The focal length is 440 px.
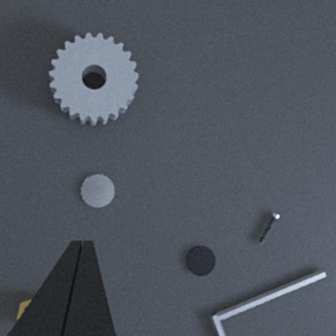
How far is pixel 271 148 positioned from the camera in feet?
0.933

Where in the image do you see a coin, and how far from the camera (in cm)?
(97, 190), 26.1 cm

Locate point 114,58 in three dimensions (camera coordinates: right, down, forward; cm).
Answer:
(-3.0, -6.2, 24.7)

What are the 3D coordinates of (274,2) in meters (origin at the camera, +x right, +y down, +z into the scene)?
(0.067, -0.105, 0.286)

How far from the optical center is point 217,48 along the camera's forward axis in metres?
0.279

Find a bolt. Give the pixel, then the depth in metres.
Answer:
(269,227), 0.280 metres

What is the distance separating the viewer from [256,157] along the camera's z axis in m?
0.282

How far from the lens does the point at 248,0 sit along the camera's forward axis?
0.283 meters

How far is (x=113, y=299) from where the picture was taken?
26.4 centimetres

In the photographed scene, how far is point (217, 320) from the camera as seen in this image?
27.1cm

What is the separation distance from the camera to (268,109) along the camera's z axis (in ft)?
0.933

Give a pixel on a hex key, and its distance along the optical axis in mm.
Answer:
(253, 303), 276 mm

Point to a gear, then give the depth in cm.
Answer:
(100, 64), 24.6 cm

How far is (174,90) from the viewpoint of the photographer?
0.896ft
